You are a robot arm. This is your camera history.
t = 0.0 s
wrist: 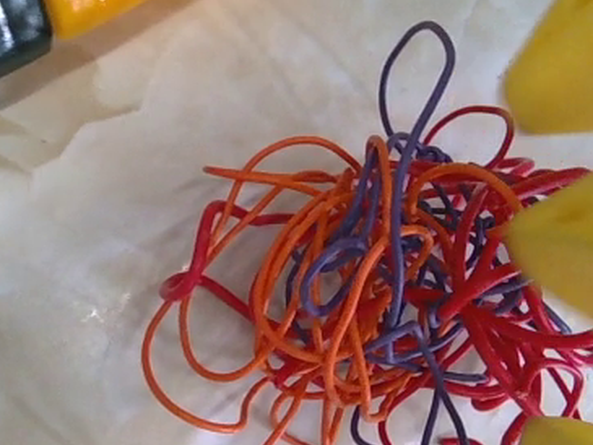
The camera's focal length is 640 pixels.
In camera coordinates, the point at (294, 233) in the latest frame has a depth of 15.1 centimetres.
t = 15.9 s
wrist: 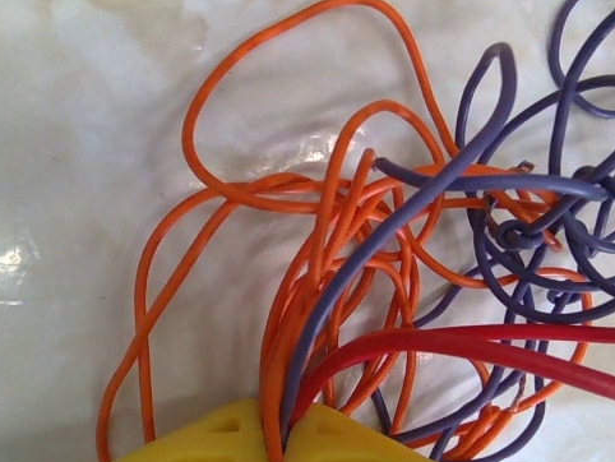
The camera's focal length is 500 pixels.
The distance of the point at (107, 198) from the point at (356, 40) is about 5.6 centimetres.
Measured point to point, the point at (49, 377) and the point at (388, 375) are 6.5 centimetres apart.
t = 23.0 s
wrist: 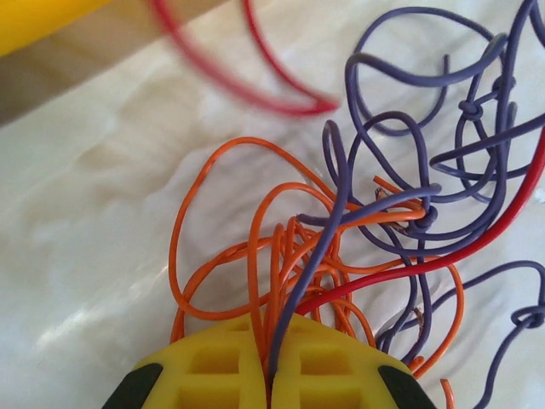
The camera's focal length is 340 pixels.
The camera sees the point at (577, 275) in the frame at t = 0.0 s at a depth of 10.1 centimetres.
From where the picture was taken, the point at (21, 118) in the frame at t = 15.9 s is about 7.7 centimetres away.
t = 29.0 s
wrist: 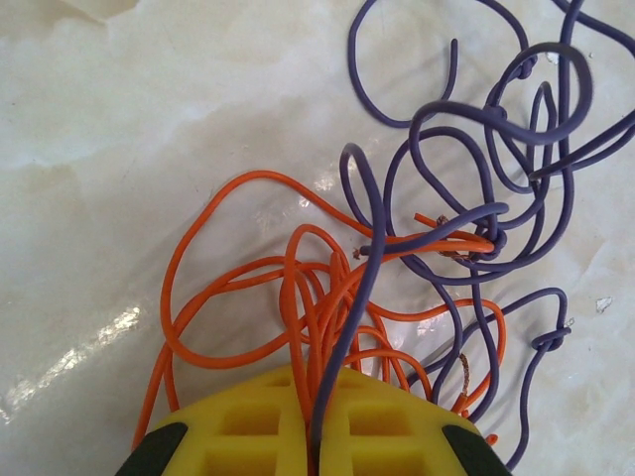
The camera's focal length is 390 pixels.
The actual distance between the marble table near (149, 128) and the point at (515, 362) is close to 11.7 centimetres.
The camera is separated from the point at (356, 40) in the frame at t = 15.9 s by 10.0 centimetres.
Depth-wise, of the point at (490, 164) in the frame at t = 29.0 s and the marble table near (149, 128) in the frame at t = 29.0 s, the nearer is the marble table near (149, 128) in the frame at t = 29.0 s.
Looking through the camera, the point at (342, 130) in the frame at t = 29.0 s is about 10.2 centimetres away.
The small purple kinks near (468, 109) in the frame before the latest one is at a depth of 10.4 centimetres.
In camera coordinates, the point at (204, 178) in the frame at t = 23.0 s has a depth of 9.7 centimetres.
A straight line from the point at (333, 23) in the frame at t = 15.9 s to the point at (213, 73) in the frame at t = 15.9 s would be 2.6 centimetres long.
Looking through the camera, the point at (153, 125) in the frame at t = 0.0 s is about 17.2 centimetres away.
